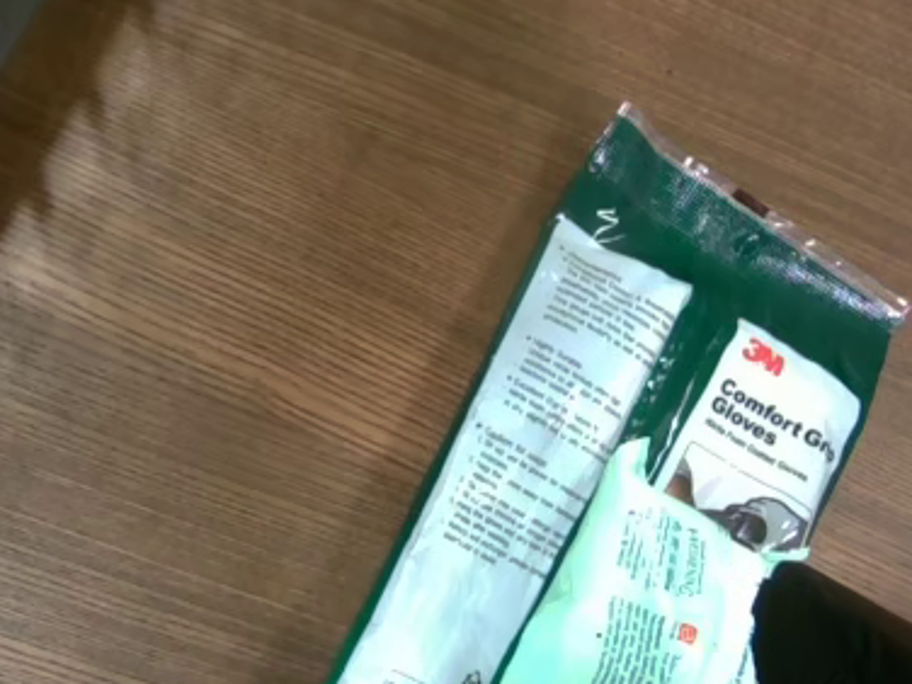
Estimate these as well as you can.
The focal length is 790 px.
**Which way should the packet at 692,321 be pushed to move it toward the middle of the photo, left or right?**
left

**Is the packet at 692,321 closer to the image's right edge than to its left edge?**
yes

